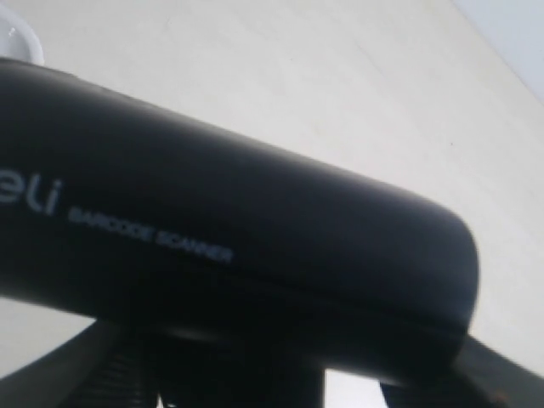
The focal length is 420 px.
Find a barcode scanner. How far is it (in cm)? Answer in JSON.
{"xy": [154, 218], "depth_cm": 5.9}
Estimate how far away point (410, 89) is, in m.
0.400
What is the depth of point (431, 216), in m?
0.075
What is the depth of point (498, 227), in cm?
42.2
